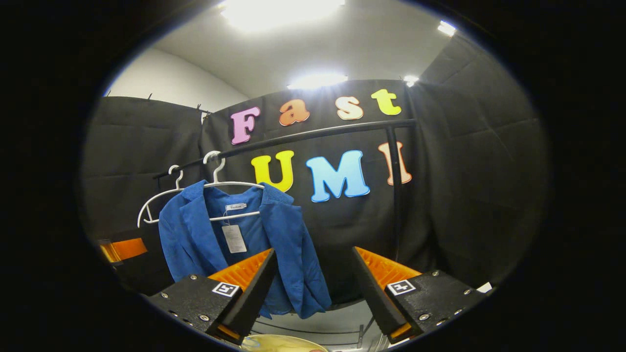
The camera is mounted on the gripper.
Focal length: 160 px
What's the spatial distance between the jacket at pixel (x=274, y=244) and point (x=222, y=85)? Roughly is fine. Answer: Approx. 3299 millimeters
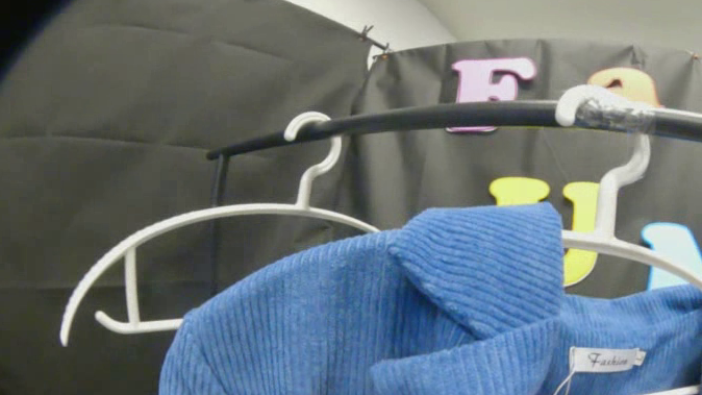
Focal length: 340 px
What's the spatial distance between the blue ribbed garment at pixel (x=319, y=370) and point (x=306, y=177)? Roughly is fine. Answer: Approx. 214 millimeters
